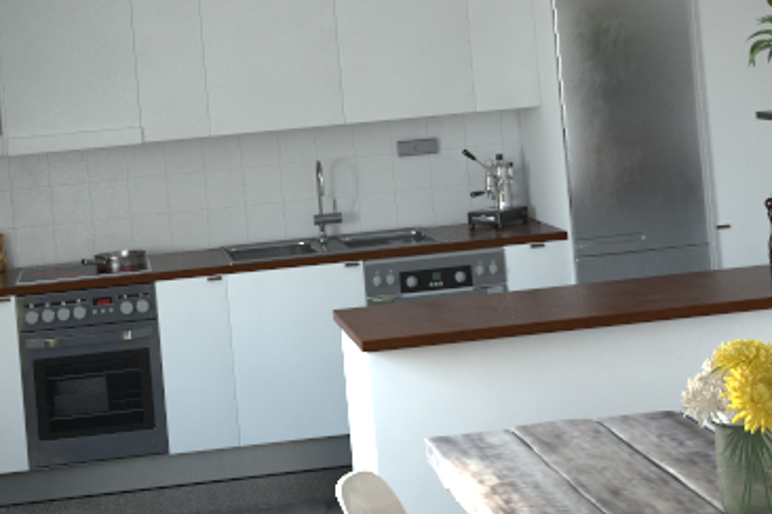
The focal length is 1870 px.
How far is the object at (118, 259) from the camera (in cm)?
829.6
